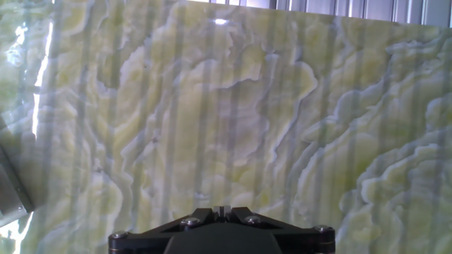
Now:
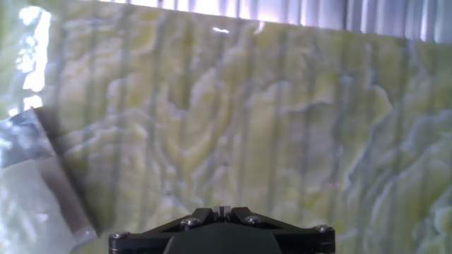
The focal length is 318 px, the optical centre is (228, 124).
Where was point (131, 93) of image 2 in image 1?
[61, 73]
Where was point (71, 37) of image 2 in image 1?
[5, 19]
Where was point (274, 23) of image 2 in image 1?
[202, 3]
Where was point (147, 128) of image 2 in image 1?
[77, 107]
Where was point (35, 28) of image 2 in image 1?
out of view
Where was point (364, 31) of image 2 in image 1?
[291, 9]
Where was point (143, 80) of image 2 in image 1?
[73, 59]
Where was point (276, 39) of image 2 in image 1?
[204, 18]
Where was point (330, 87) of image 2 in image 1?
[256, 64]
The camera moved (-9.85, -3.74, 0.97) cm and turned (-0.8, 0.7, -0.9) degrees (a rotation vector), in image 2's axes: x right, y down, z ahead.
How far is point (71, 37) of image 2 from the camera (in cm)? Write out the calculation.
In image 1: (5, 19)
Lens distortion: small
With the camera's turn undone = (5, 19) rotated by (0.8, -0.7, 0.9) degrees = (0, 10)
Parallax in x = 0 − 71 = -71 px
Pixels from centre = 0 − 228 = -228 px
Depth = (focal length × move right − pixels from centre × move ahead) ÷ parallax = (318 × (-9.85) − (-228) × 0.97) ÷ (-71) = (-3132.3 − (-221.16)) ÷ (-71) = -2911.14 ÷ (-71) = 41.0 cm
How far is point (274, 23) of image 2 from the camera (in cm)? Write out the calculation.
In image 1: (202, 3)
Lens distortion: small
With the camera's turn undone = (202, 3) rotated by (0.8, -0.7, 0.9) degrees = (200, -3)
Parallax in x = 200 − 274 = -74 px
Pixels from centre = 200 − 228 = -28 px
Depth = (focal length × move right − pixels from centre × move ahead) ÷ parallax = (318 × (-9.85) − (-28) × 0.97) ÷ (-74) = (-3132.3 − (-27.16)) ÷ (-74) = -3105.14 ÷ (-74) = 42.0 cm
